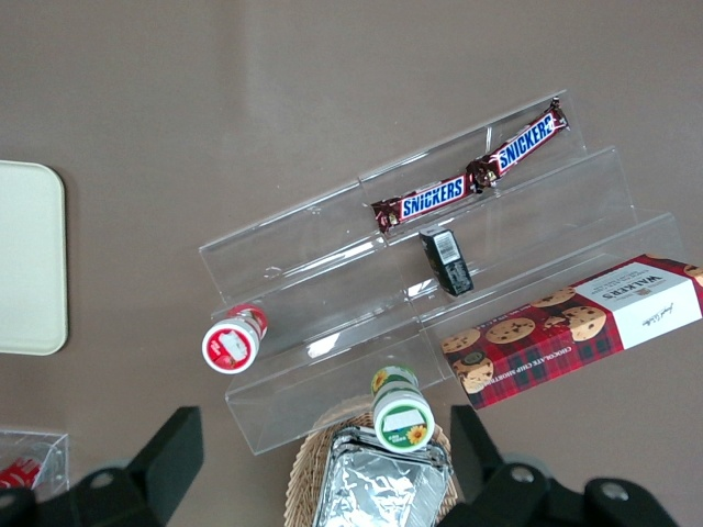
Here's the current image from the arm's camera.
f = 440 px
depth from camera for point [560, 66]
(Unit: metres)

0.559 m

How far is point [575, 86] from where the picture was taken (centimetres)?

56.4 cm

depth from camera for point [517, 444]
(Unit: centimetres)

63.1 cm

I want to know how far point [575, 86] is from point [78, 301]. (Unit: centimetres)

70.8 cm

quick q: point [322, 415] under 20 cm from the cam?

no

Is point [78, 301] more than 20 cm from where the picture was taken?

yes

